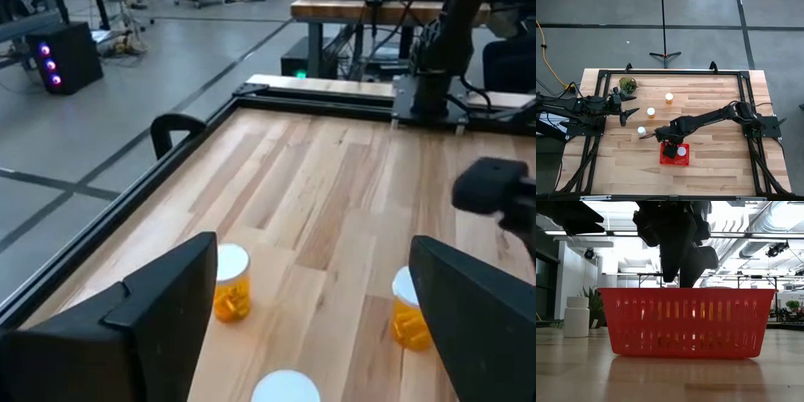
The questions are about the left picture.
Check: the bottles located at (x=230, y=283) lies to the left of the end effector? yes
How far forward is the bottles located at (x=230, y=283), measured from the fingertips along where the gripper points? about 7.8 inches
